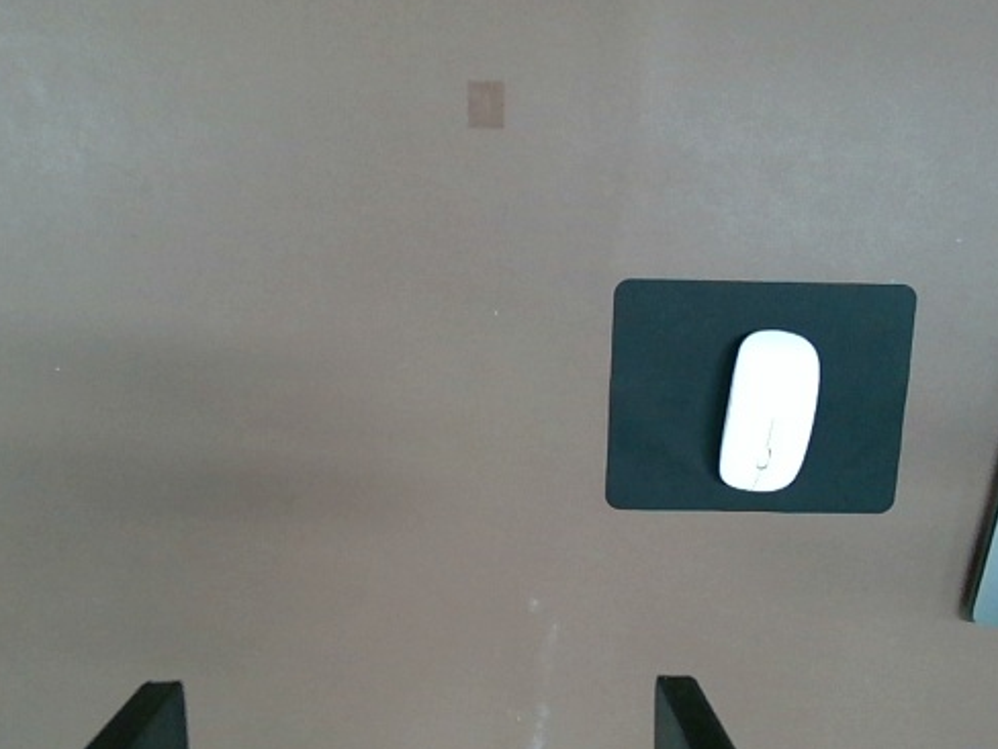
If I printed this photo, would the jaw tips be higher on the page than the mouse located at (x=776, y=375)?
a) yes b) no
b) no
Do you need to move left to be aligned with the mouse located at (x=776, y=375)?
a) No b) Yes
a) No
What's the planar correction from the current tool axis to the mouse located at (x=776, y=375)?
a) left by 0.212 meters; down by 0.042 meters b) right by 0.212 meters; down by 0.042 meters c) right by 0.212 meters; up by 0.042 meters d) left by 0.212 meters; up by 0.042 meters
c) right by 0.212 meters; up by 0.042 meters
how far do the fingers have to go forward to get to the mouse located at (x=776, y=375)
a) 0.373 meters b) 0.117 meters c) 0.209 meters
a) 0.373 meters
